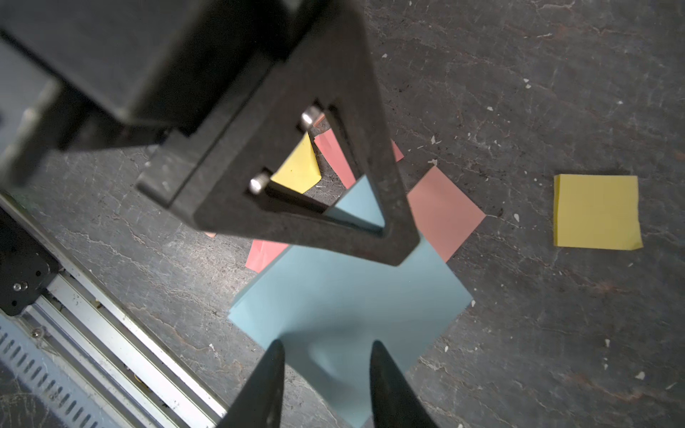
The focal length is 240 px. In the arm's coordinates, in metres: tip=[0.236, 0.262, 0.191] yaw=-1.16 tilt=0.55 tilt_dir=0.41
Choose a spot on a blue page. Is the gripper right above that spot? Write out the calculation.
Blue page: pixel (324, 300)
Going straight down, the gripper lands at: (331, 343)
Offset right in the image ~ -0.002 m
Offset up in the image ~ 0.017 m
Image right, in the arm's axes = (cos(yaw), sin(yaw)) = (cos(-1.16), sin(-1.16)) = (0.399, -0.917)
Image up, in the arm's axes = (-sin(yaw), cos(yaw)) = (0.917, 0.399)
Move = offset right * image right + offset up * image up = -0.002 * (0.399, -0.917) + 0.017 * (0.917, 0.399) = (0.015, 0.009) m
Target = tip + move = (0.236, 0.262) + (0.015, 0.009) = (0.251, 0.271) m
Length of the move = sqrt(0.015**2 + 0.009**2) = 0.017 m
Lined up (within 0.02 m)? 0.017 < 0.02, so yes
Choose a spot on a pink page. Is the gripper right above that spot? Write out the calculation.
Pink page: pixel (448, 217)
Going straight down, the gripper lands at: (331, 343)
Offset right in the image ~ 0.131 m
Offset up in the image ~ 0.064 m
Image right, in the arm's axes = (cos(yaw), sin(yaw)) = (cos(-1.16), sin(-1.16)) = (0.399, -0.917)
Image up, in the arm's axes = (-sin(yaw), cos(yaw)) = (0.917, 0.399)
Move = offset right * image right + offset up * image up = 0.131 * (0.399, -0.917) + 0.064 * (0.917, 0.399) = (0.111, -0.095) m
Target = tip + move = (0.236, 0.262) + (0.111, -0.095) = (0.347, 0.167) m
Length of the move = sqrt(0.111**2 + (-0.095)**2) = 0.146 m
Lined up (within 0.02 m)? 0.146 >= 0.02, so no
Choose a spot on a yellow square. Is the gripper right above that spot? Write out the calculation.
Yellow square: pixel (595, 201)
Going straight down, the gripper lands at: (331, 343)
Offset right in the image ~ 0.300 m
Offset up in the image ~ 0.082 m
Image right, in the arm's axes = (cos(yaw), sin(yaw)) = (cos(-1.16), sin(-1.16)) = (0.399, -0.917)
Image up, in the arm's axes = (-sin(yaw), cos(yaw)) = (0.917, 0.399)
Move = offset right * image right + offset up * image up = 0.300 * (0.399, -0.917) + 0.082 * (0.917, 0.399) = (0.195, -0.242) m
Target = tip + move = (0.236, 0.262) + (0.195, -0.242) = (0.431, 0.020) m
Length of the move = sqrt(0.195**2 + (-0.242)**2) = 0.311 m
Lined up (within 0.02 m)? 0.311 >= 0.02, so no
